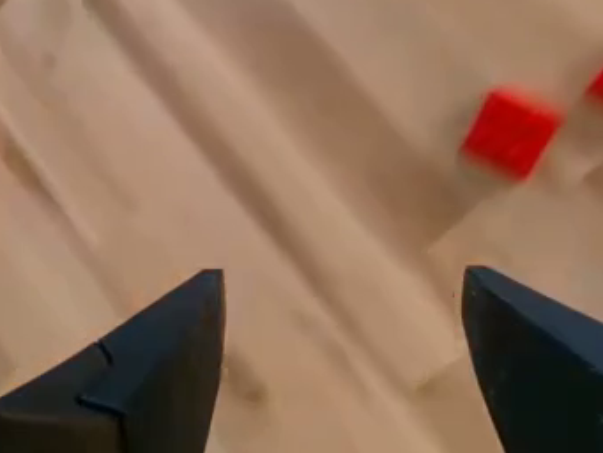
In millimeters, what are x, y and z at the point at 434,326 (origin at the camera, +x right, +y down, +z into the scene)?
(63, 47, 278)

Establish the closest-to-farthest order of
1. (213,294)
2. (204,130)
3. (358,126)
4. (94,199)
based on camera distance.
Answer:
1. (213,294)
2. (358,126)
3. (204,130)
4. (94,199)

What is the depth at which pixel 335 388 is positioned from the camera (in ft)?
0.965

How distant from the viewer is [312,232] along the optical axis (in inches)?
11.41

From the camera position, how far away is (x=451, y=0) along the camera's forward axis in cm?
26.0

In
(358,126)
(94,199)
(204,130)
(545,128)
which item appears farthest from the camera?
(94,199)

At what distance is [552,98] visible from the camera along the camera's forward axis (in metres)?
0.252

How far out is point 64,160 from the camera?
32.9 centimetres

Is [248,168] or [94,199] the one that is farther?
[94,199]

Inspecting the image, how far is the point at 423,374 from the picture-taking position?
0.922ft

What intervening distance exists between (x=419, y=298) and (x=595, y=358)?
21.0 centimetres

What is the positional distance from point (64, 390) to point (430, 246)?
22.8 cm

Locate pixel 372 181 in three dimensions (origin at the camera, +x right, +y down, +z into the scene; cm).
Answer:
(3.4, -2.2, 27.9)

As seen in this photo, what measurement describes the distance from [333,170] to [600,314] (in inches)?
5.38

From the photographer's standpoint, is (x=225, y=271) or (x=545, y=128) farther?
(x=225, y=271)

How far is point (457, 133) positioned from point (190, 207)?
5.61 inches

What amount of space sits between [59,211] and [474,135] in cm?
23.5

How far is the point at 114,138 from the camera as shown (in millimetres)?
317

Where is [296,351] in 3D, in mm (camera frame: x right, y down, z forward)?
(-3, 64, 298)

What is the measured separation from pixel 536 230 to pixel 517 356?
0.625 ft

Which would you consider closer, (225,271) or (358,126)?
(358,126)

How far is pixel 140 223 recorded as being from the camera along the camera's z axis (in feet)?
1.041

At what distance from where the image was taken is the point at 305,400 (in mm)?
300
